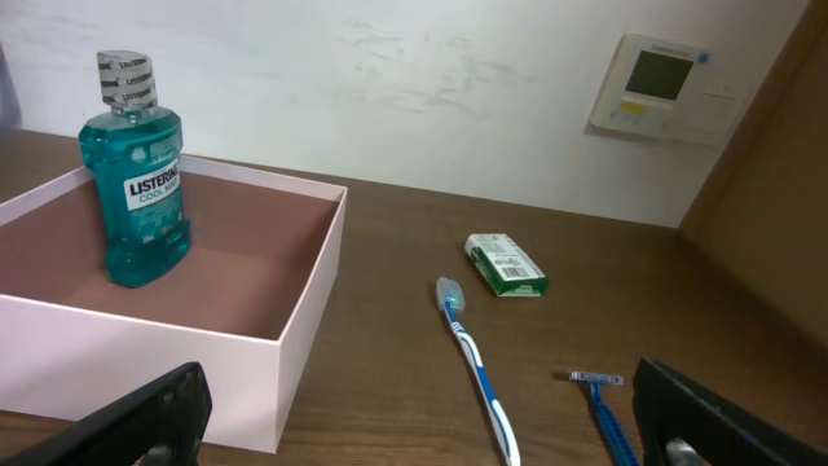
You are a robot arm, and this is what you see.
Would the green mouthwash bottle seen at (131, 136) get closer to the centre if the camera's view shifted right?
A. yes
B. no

B.

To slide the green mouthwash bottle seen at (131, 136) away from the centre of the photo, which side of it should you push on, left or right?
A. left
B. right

B.

